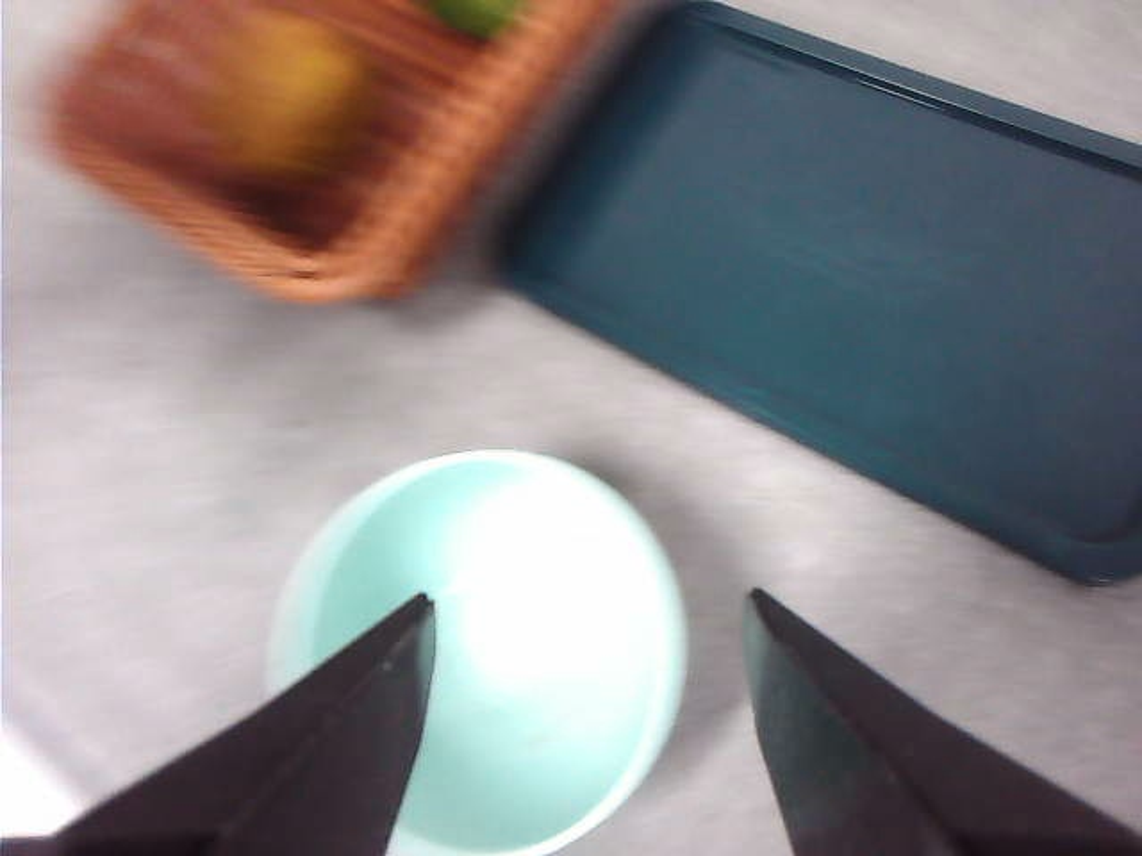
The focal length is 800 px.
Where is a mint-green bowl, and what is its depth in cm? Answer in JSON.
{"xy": [479, 651], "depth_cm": 29.0}
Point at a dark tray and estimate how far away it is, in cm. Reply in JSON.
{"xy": [857, 268], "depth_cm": 30.9}
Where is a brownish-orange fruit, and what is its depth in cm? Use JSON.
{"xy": [288, 91], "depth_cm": 32.3}
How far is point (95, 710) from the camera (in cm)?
31.3
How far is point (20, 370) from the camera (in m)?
0.375
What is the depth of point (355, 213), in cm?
35.9
